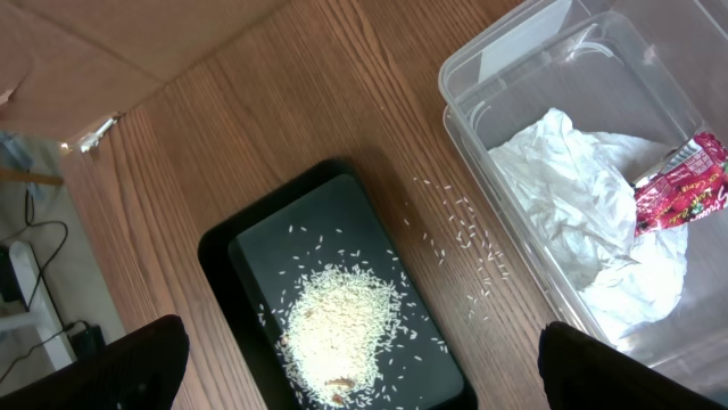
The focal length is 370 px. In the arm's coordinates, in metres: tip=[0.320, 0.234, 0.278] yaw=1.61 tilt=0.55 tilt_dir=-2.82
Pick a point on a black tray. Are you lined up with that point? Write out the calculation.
Black tray: pixel (248, 249)
Spot straight below the gripper: (412, 259)
Error right in the picture ≈ -0.181 m
Error up in the picture ≈ 0.007 m
Picture right, in the arm's axes = (cos(yaw), sin(yaw)) = (cos(1.61), sin(1.61)) = (-0.039, 0.999)
Picture up, in the arm's axes = (-sin(yaw), cos(yaw)) = (-0.999, -0.039)
Move = error right · picture right + error up · picture up = -0.181 · (-0.039, 0.999) + 0.007 · (-0.999, -0.039) = (0.000, -0.181) m
Goal = tip + move = (0.320, 0.234) + (0.000, -0.181) = (0.320, 0.053) m
Distance to move = √(0.000² + (-0.181)²) = 0.181 m
Lined up (within 0.02 m)? 0.181 ≥ 0.02, so no
